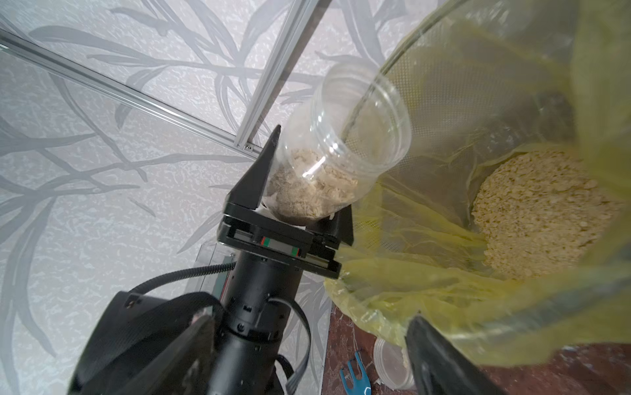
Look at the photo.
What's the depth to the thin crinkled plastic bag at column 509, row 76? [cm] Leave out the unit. 22.3
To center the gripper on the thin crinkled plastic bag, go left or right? right
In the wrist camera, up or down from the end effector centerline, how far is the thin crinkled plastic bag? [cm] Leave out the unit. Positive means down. -9.1
